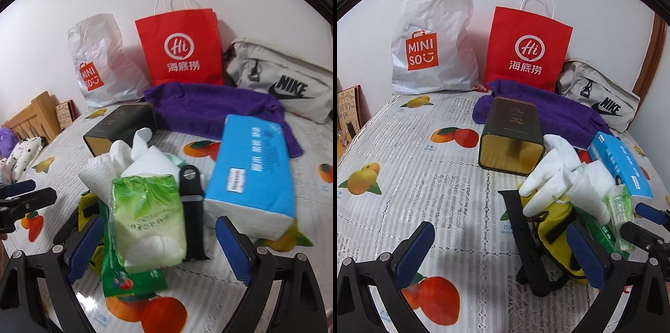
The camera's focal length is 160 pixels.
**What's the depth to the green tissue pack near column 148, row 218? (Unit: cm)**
That's 11.5 cm.

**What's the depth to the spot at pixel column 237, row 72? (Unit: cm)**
Estimated at 36.2 cm.

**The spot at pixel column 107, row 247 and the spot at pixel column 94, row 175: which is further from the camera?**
Looks like the spot at pixel column 94, row 175.

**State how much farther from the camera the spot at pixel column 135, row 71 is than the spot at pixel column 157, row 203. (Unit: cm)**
About 31.3 cm further away.

